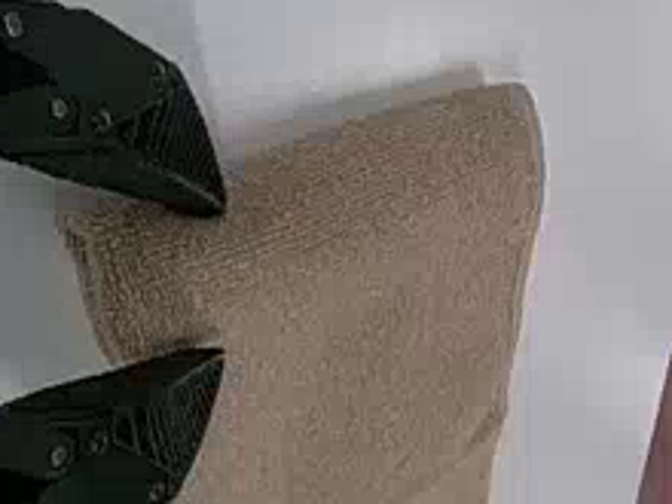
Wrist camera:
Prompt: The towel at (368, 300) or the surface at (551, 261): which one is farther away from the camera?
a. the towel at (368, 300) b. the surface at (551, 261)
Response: b.

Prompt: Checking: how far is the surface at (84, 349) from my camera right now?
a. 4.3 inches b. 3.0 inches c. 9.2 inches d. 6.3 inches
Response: c.

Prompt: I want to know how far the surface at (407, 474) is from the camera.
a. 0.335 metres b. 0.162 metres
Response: a.

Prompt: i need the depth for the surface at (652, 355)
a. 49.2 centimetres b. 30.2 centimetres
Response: a.

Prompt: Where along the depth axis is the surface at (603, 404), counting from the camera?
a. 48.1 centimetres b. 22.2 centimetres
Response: a.

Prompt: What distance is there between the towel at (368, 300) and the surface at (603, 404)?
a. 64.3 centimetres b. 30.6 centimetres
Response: b.

